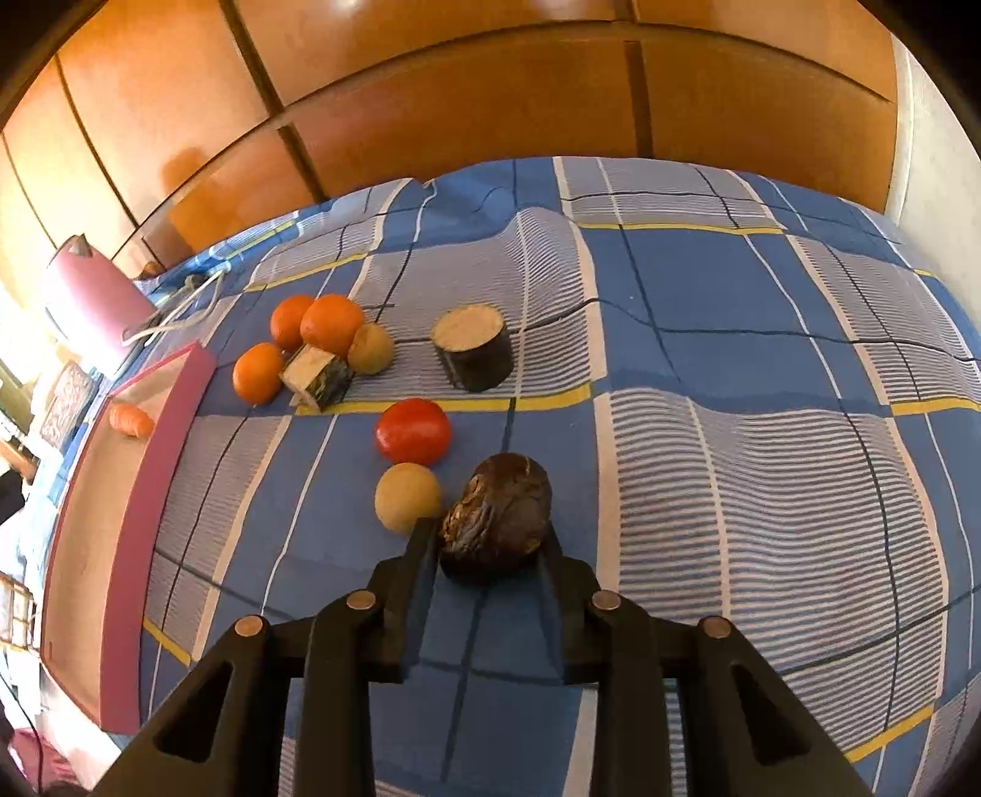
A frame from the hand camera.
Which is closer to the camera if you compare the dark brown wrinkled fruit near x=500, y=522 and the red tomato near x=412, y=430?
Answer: dark brown wrinkled fruit
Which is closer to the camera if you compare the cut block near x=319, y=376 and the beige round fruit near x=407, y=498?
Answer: beige round fruit
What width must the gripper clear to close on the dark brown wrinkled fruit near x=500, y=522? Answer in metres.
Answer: 0.027
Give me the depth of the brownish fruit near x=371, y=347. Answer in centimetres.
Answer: 18.7
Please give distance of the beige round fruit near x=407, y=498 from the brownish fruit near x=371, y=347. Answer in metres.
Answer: 0.093
